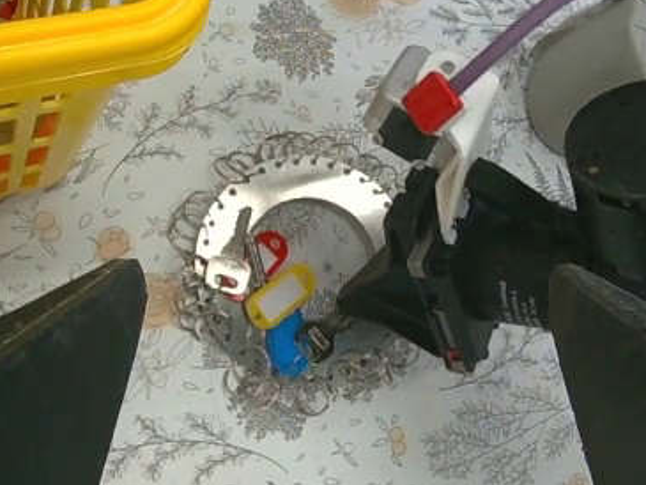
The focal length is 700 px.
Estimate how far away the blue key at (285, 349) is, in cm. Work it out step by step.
True span ≈ 3.1 cm
Endpoints: (283, 323), (289, 377)
Span in pixels = √((289 − 283)² + (377 − 323)²) = 54 px
Distance from the camera = focal length × true span / span in pixels = 700 × 3.1 / 54 = 40.2 cm
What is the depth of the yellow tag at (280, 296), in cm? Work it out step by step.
True span ≈ 4.6 cm
Endpoints: (249, 320), (311, 273)
Span in pixels = √((311 − 249)² + (320 − 273)²) = 78 px
Distance from the camera = focal length × true span / span in pixels = 700 × 4.6 / 78 = 41.3 cm
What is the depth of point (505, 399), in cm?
45.3
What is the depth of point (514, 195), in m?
0.322
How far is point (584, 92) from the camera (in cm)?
46.4
